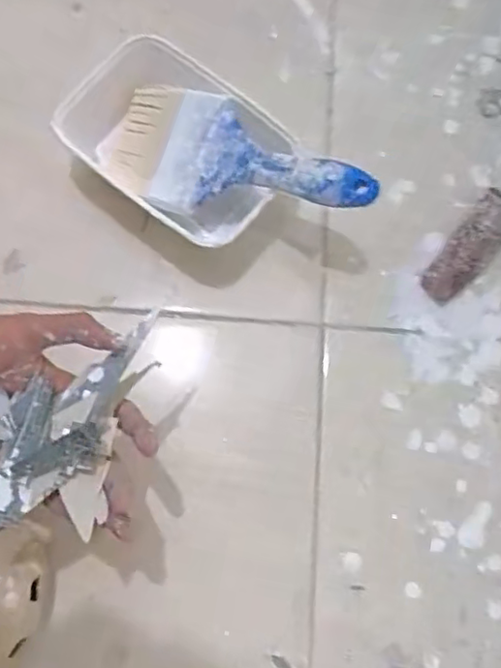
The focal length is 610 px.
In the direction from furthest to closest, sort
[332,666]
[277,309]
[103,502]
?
[277,309], [332,666], [103,502]

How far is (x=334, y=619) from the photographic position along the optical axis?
43.7 centimetres

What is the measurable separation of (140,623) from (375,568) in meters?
0.176

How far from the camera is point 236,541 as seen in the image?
447 mm

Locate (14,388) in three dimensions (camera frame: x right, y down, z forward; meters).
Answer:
(-0.139, 0.032, 0.353)

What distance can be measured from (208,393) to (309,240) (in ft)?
0.505

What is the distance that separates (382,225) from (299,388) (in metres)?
0.158

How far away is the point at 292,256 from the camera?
512mm

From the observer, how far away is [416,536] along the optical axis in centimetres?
45.9

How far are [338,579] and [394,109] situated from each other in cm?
40.2

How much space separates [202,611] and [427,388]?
243mm

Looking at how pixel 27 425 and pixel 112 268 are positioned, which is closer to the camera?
pixel 27 425

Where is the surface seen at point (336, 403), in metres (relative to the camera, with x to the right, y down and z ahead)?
(0.069, 0.055, 0.483)

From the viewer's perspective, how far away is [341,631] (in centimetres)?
43.4

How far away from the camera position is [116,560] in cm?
43.8

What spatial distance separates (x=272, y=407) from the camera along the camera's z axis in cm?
48.1

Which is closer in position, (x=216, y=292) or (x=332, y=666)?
(x=332, y=666)

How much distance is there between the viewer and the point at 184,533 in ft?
1.460

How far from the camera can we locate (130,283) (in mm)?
501

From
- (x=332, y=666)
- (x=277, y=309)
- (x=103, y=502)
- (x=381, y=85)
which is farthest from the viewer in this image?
(x=381, y=85)

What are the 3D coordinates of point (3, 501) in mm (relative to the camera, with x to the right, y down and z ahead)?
(-141, 96, 341)

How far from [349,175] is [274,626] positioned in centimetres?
32.9

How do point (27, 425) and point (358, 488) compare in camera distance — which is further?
point (358, 488)
